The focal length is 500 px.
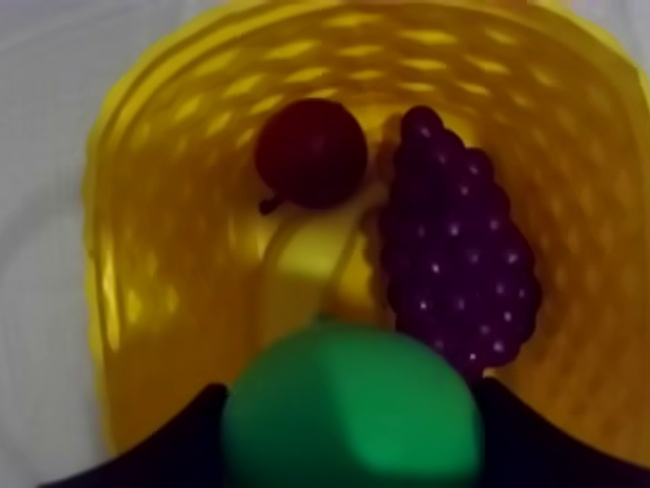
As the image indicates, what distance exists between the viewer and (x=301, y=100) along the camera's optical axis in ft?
0.722

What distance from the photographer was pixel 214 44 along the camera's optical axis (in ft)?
0.561

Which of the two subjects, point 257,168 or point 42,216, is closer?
point 257,168

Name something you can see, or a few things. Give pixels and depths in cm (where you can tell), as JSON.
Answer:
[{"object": "banana", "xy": [306, 265], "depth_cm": 24.0}, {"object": "yellow basket", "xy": [156, 260], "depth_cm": 19.8}, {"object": "small red fruit", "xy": [310, 152], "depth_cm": 21.9}, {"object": "green pear", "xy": [352, 422]}]

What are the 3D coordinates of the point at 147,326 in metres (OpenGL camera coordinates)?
(-0.070, -0.032, -0.188)

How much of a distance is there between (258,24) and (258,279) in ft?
0.411

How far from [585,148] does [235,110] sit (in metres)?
0.144

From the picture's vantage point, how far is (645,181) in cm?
13.9

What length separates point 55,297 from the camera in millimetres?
298

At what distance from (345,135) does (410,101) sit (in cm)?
3.3

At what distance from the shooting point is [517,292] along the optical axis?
0.208 m

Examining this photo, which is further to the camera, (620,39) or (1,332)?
(1,332)

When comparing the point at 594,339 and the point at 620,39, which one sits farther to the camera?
the point at 620,39

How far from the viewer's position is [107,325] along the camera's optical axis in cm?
16.5

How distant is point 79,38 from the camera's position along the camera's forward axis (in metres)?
0.282

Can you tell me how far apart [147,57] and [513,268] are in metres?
0.170

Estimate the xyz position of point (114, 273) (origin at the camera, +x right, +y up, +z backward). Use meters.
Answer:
(-0.076, -0.010, -0.171)

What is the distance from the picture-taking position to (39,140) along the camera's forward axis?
0.962 feet
